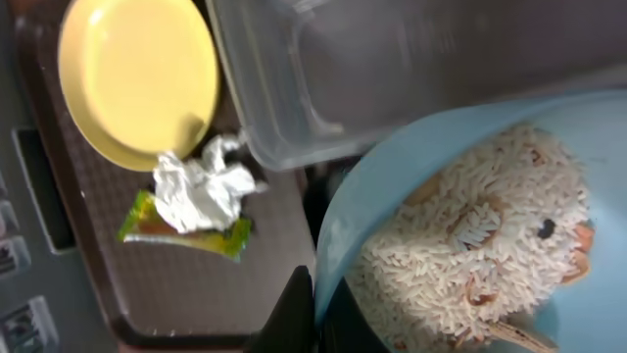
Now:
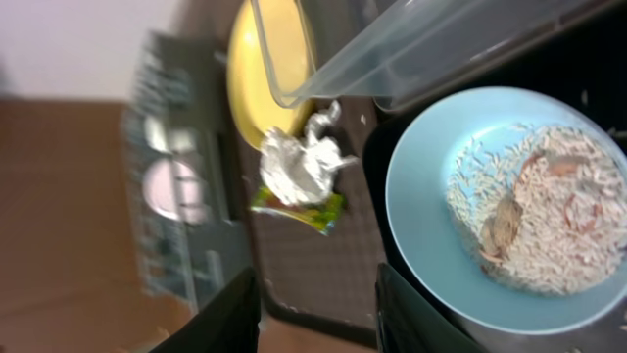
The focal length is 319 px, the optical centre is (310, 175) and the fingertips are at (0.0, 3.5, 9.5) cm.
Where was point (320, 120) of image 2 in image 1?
[228, 145]
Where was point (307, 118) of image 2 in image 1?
[206, 138]
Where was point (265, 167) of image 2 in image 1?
[159, 195]
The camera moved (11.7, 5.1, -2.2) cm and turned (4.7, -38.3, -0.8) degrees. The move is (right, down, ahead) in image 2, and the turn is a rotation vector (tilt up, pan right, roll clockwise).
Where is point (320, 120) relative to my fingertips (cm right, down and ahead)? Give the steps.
Match in image 1: (228, 145)
Lens distortion: small
Corrected for the turn = (228, 145) rotated by (-4.7, 38.3, 0.8) degrees = (452, 172)
Parallax in x = 452 − 320 = 132 px
Pixels from centre = 452 − 310 = 142 px
Depth = (focal length × move right − pixels from centre × move ahead) ÷ parallax = (319 × 11.7 − 142 × (-2.2)) ÷ 132 = (3732.3 − (-312.4)) ÷ 132 = 4044.7 ÷ 132 = 30.6 cm
Right of the camera = (x − centre x) × depth ÷ focal length = (320 − 310) × 30.6 ÷ 319 = 1.0 cm
Down from the camera = (y − centre y) × depth ÷ focal length = (120 − 175) × 30.6 ÷ 319 = -5.3 cm
From the fingertips = (right, down, depth) − fingertips = (1.0, -5.3, 30.6) − (0.0, 3.5, 9.5) = (1.0, -8.8, 21.1) cm
Is that point where the fingertips would close? no
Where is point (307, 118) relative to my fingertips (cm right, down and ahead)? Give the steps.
Match in image 1: (206, 138)
Lens distortion: small
Corrected for the turn = (206, 138) rotated by (-4.7, 38.3, 0.8) degrees = (428, 165)
Parallax in x = 428 − 307 = 121 px
Pixels from centre = 428 − 310 = 118 px
Depth = (focal length × move right − pixels from centre × move ahead) ÷ parallax = (319 × 11.7 − 118 × (-2.2)) ÷ 121 = (3732.3 − (-259.6)) ÷ 121 = 3991.9 ÷ 121 = 33.0 cm
Right of the camera = (x − centre x) × depth ÷ focal length = (307 − 310) × 33.0 ÷ 319 = -0.3 cm
Down from the camera = (y − centre y) × depth ÷ focal length = (118 − 175) × 33.0 ÷ 319 = -5.9 cm
From the fingertips = (right, down, depth) − fingertips = (-0.3, -5.9, 33.0) − (0.0, 3.5, 9.5) = (-0.3, -9.4, 23.5) cm
Is that point where the fingertips would close? no
